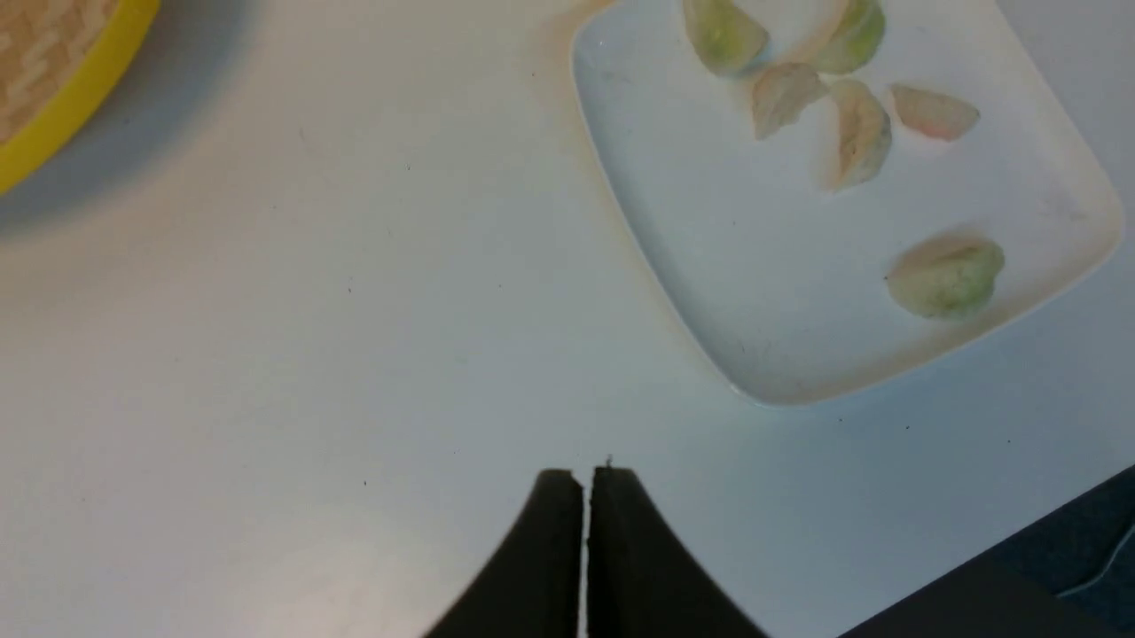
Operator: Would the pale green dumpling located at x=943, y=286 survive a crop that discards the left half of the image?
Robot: yes
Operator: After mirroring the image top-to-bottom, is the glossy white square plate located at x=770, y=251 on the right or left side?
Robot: right
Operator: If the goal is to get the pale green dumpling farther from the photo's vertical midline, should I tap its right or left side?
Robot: left
